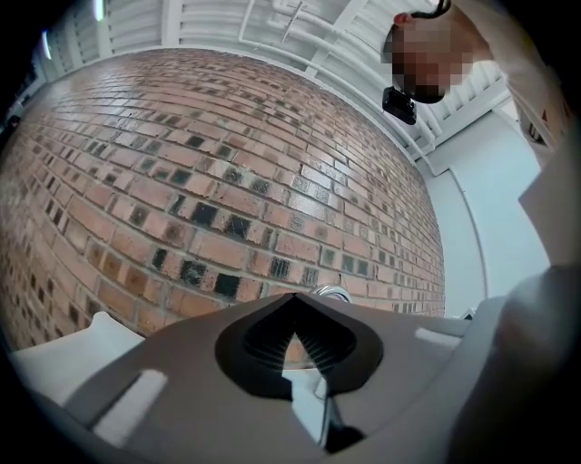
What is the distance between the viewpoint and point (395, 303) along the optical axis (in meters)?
0.427

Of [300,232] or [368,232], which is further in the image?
[368,232]

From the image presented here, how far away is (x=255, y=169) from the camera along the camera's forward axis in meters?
0.340

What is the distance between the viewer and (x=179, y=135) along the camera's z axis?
27.5cm

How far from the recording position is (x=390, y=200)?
59.6 cm

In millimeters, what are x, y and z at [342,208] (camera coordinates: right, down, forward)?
(168, -71, 428)

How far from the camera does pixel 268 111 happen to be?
0.433m

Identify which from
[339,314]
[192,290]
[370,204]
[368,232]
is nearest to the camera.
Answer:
[339,314]

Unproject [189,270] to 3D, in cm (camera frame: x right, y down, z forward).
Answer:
(-19.7, 7.8, 22.4)

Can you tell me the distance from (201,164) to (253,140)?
17.5 centimetres

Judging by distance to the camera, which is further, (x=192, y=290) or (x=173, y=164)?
(x=173, y=164)

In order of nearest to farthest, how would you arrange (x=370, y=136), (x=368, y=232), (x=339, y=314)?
(x=339, y=314) < (x=368, y=232) < (x=370, y=136)

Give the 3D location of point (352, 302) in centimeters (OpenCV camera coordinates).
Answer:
(17.7, 20.8, 35.0)

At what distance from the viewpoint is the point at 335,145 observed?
526 mm

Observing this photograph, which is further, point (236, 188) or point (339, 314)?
point (236, 188)

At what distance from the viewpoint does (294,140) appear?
17.06 inches

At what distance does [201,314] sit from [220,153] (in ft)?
1.244

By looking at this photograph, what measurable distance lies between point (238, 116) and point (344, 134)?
20.64 inches

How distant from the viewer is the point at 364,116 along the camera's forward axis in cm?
91.4

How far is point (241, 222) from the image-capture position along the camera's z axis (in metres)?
0.290

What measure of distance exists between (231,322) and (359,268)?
1.348 feet

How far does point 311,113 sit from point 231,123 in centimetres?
42.0

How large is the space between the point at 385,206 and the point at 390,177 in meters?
0.301
